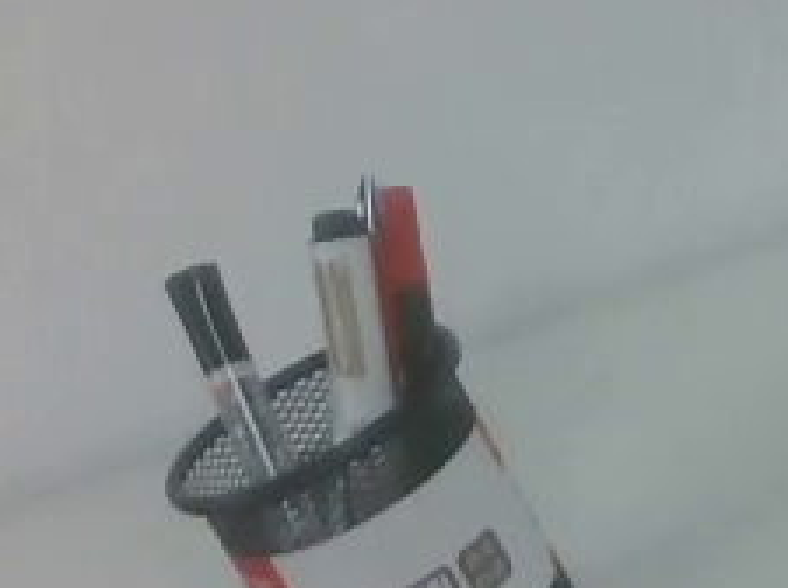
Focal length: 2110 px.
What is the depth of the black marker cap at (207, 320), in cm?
58.1
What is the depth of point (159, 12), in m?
0.824
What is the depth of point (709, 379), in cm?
73.3
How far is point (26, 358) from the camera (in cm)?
93.6
